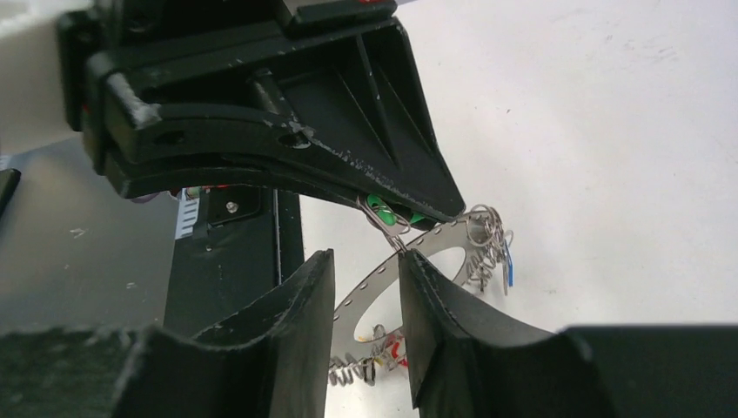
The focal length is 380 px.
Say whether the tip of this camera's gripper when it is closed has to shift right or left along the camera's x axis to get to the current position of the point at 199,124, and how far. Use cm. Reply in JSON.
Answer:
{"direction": "left", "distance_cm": 3.7}

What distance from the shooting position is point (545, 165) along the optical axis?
41.0 centimetres

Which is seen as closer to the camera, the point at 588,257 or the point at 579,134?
the point at 588,257

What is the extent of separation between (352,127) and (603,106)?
1.391ft

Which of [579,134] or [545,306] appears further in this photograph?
[579,134]

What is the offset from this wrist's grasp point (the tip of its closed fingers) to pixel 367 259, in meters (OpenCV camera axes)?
(0.004, 0.036, 0.243)

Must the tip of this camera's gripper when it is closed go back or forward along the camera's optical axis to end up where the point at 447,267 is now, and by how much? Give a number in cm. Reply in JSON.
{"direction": "forward", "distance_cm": 21.7}

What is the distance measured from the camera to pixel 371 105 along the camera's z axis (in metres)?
0.13

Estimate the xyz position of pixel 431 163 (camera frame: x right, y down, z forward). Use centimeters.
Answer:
(2.7, -1.8, 15.1)

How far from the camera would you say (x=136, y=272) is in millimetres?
457

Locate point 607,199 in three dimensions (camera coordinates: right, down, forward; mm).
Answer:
(246, -7, 373)

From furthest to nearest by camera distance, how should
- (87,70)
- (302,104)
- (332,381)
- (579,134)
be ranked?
(579,134) → (332,381) → (302,104) → (87,70)

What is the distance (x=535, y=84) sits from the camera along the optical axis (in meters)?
0.47

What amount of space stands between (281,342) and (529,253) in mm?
345

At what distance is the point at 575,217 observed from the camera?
37.1 centimetres

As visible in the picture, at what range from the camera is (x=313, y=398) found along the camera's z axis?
0.10 m

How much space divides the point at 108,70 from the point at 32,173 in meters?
0.72

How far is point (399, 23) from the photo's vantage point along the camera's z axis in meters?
0.13

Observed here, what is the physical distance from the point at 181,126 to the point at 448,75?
488 millimetres

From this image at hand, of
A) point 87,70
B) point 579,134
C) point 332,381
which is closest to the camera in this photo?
point 87,70

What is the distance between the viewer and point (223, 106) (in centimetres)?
9.2

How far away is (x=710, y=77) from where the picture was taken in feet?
1.38

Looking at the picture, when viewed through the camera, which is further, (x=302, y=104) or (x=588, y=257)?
(x=588, y=257)

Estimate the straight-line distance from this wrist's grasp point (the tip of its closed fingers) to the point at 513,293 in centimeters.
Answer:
24.7

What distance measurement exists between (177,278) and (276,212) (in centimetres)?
13.7

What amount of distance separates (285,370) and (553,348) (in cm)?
4.8

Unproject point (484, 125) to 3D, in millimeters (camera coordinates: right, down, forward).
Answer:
(147, -100, 457)
